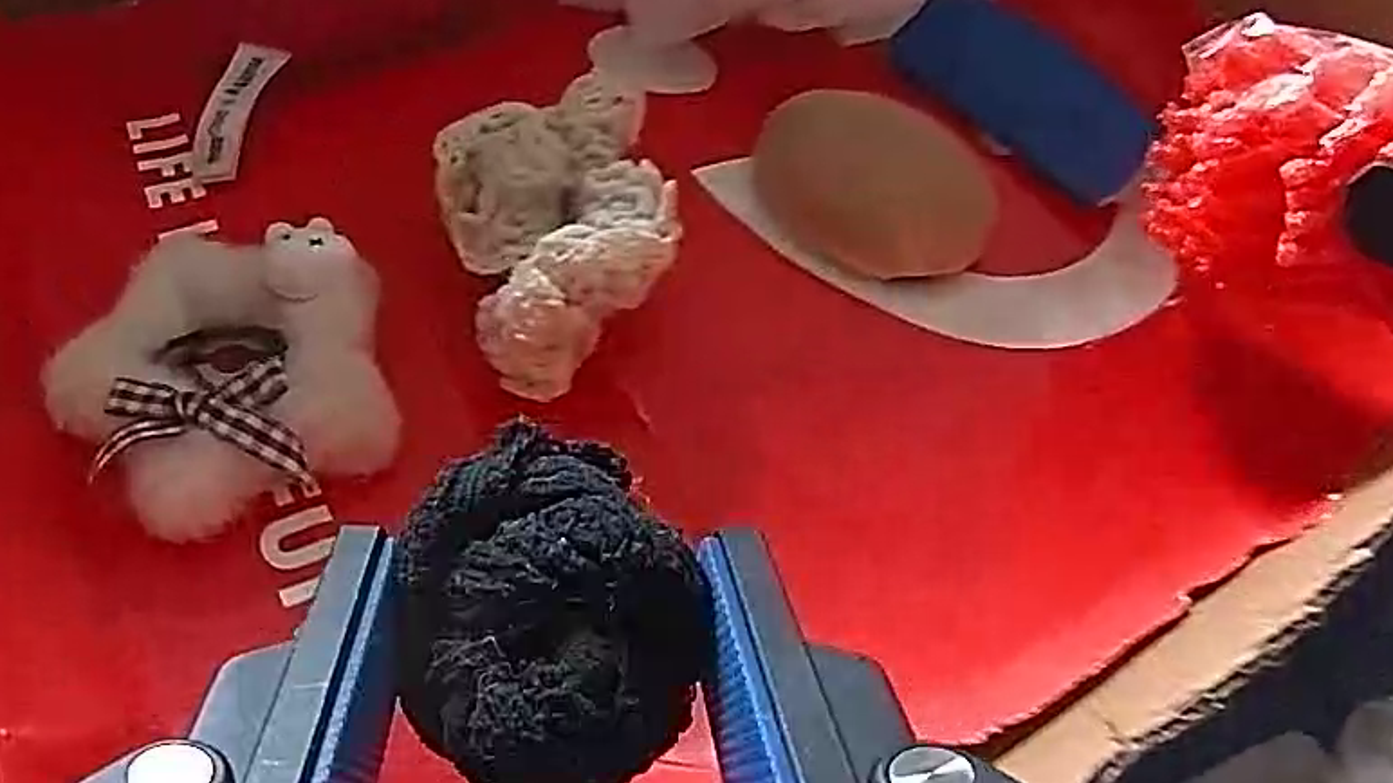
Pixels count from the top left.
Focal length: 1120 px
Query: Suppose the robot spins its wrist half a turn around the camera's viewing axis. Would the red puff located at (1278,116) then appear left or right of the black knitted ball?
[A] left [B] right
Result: A
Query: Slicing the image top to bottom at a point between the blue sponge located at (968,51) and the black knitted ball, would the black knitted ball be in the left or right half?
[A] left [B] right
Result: A
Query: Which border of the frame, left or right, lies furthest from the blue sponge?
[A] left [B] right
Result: A
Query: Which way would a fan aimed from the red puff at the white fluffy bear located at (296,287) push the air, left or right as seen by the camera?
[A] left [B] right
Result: A
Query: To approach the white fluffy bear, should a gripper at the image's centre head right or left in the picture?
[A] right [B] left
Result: B
